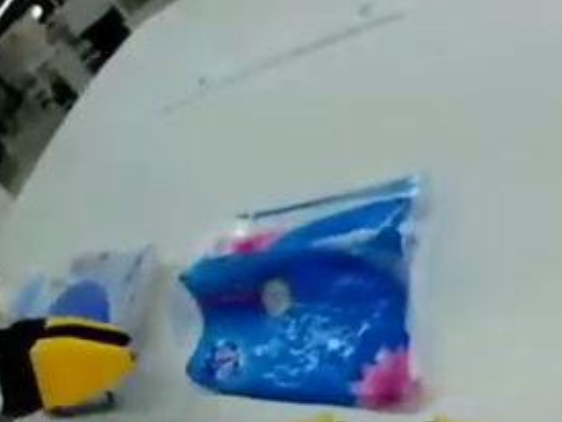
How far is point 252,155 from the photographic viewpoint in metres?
0.32

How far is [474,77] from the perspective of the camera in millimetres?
244

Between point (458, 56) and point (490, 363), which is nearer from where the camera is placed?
point (490, 363)

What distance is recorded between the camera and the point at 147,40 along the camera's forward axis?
872mm

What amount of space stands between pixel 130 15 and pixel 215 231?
2.86 meters

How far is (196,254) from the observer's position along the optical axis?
287mm

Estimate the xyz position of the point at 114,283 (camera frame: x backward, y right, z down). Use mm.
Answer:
(-309, -127, 53)

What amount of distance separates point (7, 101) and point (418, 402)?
5.13 metres

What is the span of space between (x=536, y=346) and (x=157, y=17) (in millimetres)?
1116

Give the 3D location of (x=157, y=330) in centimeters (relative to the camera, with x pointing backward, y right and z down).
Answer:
(-26.5, -8.1, 7.5)

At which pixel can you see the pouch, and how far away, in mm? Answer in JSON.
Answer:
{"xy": [103, 295], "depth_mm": 309}

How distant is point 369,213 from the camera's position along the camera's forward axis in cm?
20.7

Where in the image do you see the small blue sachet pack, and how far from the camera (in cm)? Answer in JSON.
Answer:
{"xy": [303, 305], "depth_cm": 20.2}

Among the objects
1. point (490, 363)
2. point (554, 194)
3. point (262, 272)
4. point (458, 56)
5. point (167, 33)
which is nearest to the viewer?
point (490, 363)

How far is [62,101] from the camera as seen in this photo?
12.940 ft

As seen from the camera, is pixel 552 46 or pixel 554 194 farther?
pixel 552 46

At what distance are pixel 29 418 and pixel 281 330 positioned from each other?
0.27 metres

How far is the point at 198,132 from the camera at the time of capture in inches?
15.81

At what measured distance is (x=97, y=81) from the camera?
906mm
